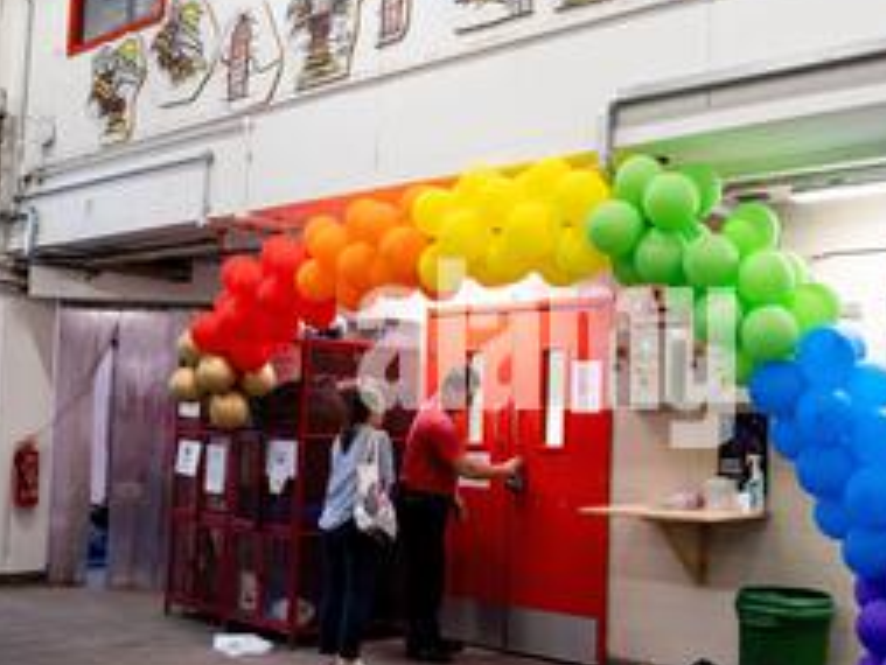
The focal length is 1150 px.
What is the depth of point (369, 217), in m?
5.74
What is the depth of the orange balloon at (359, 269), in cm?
569.9
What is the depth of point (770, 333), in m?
4.58
